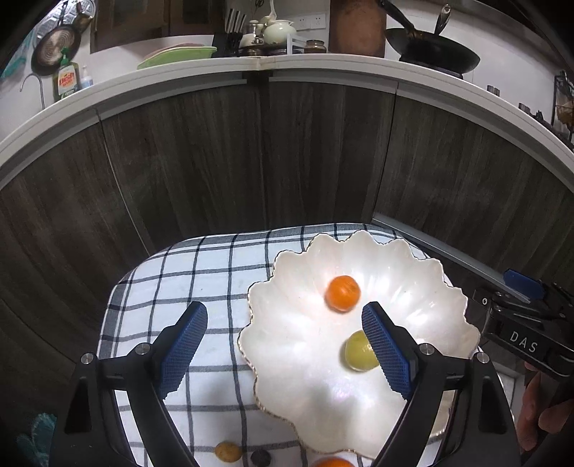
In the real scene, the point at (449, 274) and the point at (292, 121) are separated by 59.9 cm, point to point.
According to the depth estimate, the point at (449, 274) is 47.5 cm from the camera.
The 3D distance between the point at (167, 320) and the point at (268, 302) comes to 15.2 cm.
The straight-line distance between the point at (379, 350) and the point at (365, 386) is 17.1 cm.
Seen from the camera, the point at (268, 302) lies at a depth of 25.4 cm.
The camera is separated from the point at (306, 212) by 69.2 cm.
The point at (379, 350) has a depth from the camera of 8.6 cm.
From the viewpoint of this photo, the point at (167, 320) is 26.8 cm away.
